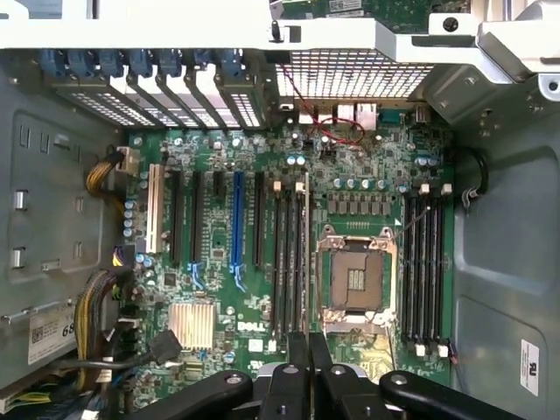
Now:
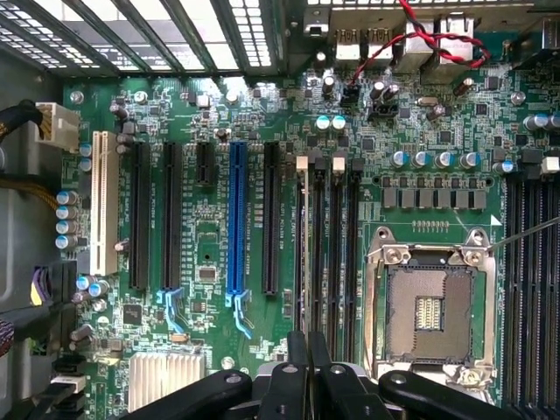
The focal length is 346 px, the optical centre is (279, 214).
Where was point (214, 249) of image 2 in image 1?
[223, 238]
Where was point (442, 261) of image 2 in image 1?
[364, 246]
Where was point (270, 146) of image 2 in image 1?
[259, 174]
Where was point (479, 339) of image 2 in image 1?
[387, 296]
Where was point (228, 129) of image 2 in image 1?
[233, 163]
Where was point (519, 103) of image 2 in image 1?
[412, 150]
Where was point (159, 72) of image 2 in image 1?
[190, 127]
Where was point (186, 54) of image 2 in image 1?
[209, 120]
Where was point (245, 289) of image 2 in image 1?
[242, 263]
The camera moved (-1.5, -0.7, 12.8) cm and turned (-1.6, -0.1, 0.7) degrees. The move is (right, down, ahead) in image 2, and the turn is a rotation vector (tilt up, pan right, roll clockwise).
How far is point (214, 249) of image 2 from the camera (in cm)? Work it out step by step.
Match in image 1: (223, 238)
Lens distortion: small
With the camera's turn undone = (223, 238) rotated by (1.6, 0.1, -0.7) degrees = (224, 229)
Shift in y = 229 - 249 = -20 px
Pixels from centre = 229 - 214 = 15 px
Depth = (focal length × move down - pixels from centre × move ahead) / shift = (346 × (-0.7) - 15 × 12.8) / (-20) = (-242.2 - 192) / (-20) = -434.2 / (-20) = 21.7 cm
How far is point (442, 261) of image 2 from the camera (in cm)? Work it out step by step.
Match in image 1: (364, 246)
Lens distortion: small
With the camera's turn undone = (364, 246) rotated by (1.6, 0.1, -0.7) degrees = (365, 235)
Shift in x = 365 - 442 = -77 px
Pixels from centre = 365 - 279 = 86 px
Depth = (focal length × move right - pixels from centre × move ahead) / shift = (346 × (-1.5) - 86 × 12.8) / (-77) = (-519 - 1100.8) / (-77) = -1619.8 / (-77) = 21.0 cm
